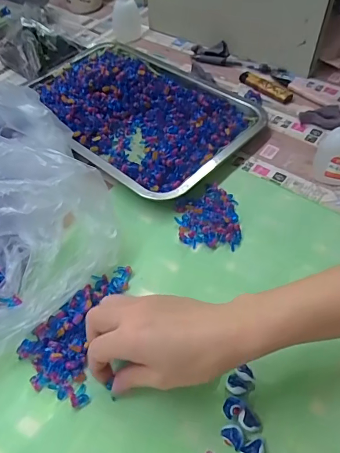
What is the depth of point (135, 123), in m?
0.514
